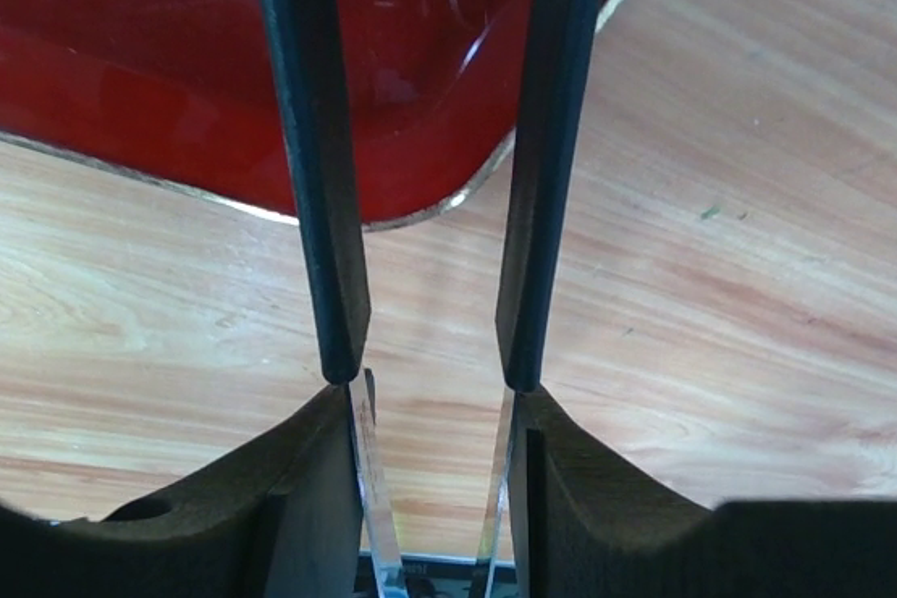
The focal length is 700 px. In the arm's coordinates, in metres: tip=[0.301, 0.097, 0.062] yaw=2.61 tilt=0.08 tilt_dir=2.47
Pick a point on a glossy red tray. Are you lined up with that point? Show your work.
Glossy red tray: at (55, 23)
Spot straight below the gripper: (429, 235)
Error right in the image ≈ -0.064 m
Error up in the image ≈ 0.065 m
Image right, in the arm's axes = (cos(yaw), sin(yaw)) = (cos(2.61), sin(2.61)) = (-0.862, 0.507)
Image up, in the arm's axes = (-sin(yaw), cos(yaw)) = (-0.507, -0.862)
Move = error right × image right + error up × image up = -0.064 × (-0.862, 0.507) + 0.065 × (-0.507, -0.862) = (0.022, -0.088) m
Goal = tip + move = (0.301, 0.097) + (0.022, -0.088) = (0.323, 0.009) m
Distance to move = √(0.022² + (-0.088)²) = 0.091 m
Lined up (within 0.02 m)? 0.091 ≥ 0.02, so no
